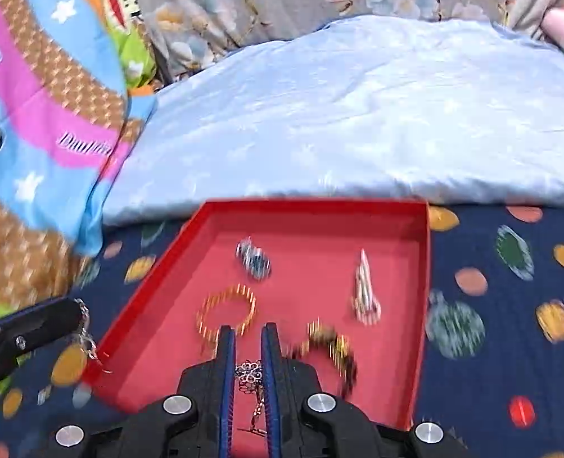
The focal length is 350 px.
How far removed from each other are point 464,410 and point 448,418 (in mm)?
14

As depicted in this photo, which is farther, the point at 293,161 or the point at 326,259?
the point at 293,161

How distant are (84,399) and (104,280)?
175mm

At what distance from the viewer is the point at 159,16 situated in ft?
3.101

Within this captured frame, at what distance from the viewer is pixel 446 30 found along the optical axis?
0.810 meters

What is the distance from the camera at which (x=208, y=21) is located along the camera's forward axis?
978 mm

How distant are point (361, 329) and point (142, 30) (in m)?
0.997

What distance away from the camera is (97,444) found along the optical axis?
0.059m

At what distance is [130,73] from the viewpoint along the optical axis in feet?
2.716

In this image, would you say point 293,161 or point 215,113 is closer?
point 293,161

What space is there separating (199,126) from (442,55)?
1.966 ft

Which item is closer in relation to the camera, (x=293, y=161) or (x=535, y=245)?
(x=535, y=245)

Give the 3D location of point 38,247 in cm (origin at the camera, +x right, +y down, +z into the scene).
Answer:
(-34.2, 2.1, 40.5)

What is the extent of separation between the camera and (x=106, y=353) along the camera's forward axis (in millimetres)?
252

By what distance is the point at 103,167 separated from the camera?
1.716 ft

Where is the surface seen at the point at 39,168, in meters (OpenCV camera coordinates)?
(-0.401, -0.109, 0.474)

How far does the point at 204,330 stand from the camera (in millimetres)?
300
